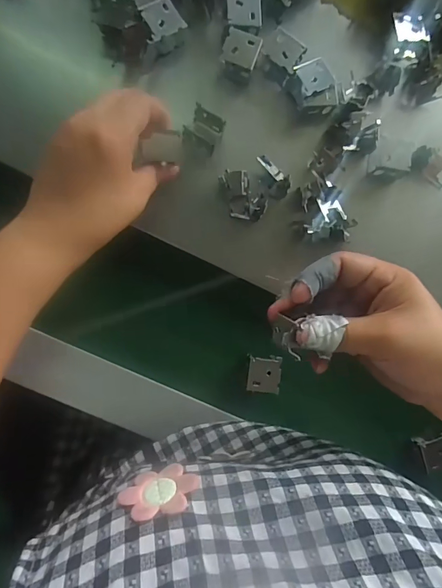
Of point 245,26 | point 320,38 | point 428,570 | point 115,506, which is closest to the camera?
point 428,570

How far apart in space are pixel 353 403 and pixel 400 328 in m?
0.285

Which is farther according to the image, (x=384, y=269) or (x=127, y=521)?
(x=384, y=269)

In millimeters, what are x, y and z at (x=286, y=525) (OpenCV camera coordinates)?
(33, 117, 206)

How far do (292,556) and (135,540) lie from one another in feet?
0.245

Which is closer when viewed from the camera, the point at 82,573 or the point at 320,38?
the point at 82,573

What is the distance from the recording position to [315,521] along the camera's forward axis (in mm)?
205

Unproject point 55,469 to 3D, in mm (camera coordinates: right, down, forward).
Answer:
(-176, 186, 434)

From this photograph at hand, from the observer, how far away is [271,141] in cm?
37.6

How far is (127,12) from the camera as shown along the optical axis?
0.331 metres

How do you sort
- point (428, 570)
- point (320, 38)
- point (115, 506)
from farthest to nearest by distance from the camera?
point (320, 38) > point (115, 506) > point (428, 570)

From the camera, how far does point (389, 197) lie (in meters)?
0.389

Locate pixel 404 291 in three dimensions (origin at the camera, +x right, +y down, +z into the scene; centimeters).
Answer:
(11.0, -0.2, 24.3)

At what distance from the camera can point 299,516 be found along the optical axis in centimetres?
20.8

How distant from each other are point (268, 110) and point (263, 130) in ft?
0.062

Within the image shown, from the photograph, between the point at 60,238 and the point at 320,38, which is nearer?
the point at 60,238

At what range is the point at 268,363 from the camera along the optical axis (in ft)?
1.203

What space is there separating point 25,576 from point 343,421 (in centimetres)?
38.1

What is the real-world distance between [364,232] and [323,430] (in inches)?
9.83

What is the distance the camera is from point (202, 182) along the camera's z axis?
0.370 meters

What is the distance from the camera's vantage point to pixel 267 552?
7.65 inches

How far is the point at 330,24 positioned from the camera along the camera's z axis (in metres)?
0.385

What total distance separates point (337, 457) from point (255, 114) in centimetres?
29.5
